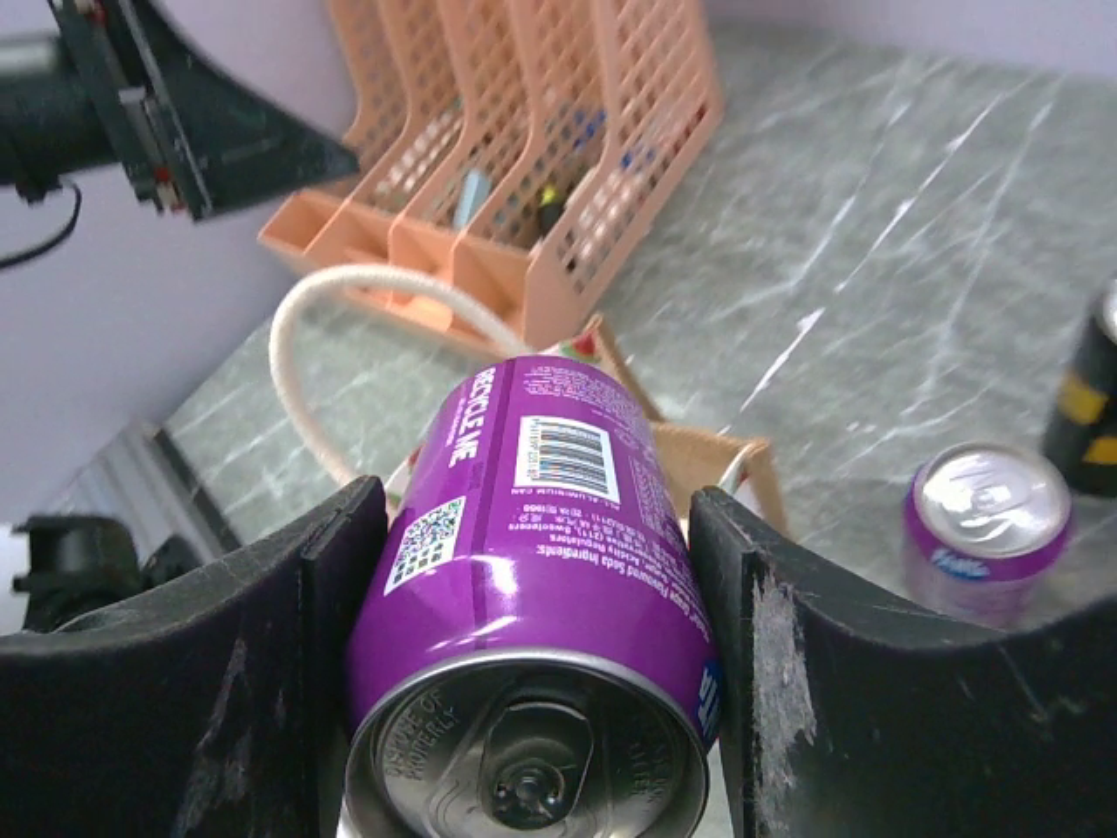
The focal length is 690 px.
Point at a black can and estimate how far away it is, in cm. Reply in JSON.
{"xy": [1079, 440], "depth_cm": 33.8}
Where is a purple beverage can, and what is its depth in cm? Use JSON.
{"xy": [533, 667], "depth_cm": 9.1}
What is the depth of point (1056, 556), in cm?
28.1
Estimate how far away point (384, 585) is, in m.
0.105
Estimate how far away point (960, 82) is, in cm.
55.6
